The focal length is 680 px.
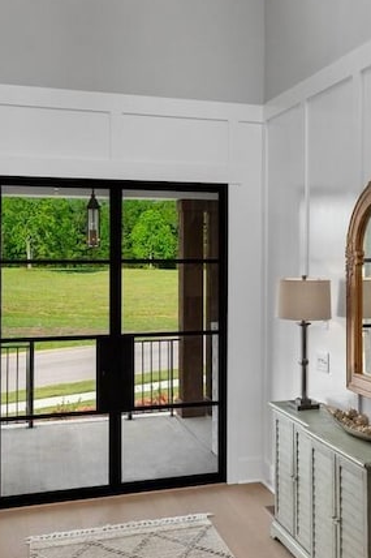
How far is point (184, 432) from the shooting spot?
4926mm

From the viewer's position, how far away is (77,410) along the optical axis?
15.5ft

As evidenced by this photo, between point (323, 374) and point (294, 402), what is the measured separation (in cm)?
23

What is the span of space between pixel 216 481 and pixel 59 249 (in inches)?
78.0

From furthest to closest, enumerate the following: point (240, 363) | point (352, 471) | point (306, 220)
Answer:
point (240, 363) → point (306, 220) → point (352, 471)

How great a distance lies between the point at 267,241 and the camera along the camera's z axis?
489 centimetres

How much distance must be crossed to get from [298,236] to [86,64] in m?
1.86

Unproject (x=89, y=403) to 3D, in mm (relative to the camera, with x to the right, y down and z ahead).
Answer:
(-635, 834, 4743)

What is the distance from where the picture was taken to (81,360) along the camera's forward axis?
4.72 m

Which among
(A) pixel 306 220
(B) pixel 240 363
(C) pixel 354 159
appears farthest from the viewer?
(B) pixel 240 363

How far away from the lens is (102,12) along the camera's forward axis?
4723 mm

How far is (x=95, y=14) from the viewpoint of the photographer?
4.71 meters

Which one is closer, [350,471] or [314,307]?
[350,471]

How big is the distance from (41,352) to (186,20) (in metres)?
2.52

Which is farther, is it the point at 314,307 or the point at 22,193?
the point at 22,193

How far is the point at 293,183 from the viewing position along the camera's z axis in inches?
173

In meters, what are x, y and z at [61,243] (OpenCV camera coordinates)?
(-0.81, -0.24, 4.67)

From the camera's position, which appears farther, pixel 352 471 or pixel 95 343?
pixel 95 343

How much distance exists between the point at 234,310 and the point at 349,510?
2141 millimetres

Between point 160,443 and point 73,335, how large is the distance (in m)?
0.98

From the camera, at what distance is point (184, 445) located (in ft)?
16.2

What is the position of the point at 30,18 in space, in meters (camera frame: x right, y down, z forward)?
(-1.01, -1.72, 4.59)

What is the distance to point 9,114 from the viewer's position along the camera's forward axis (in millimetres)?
4556
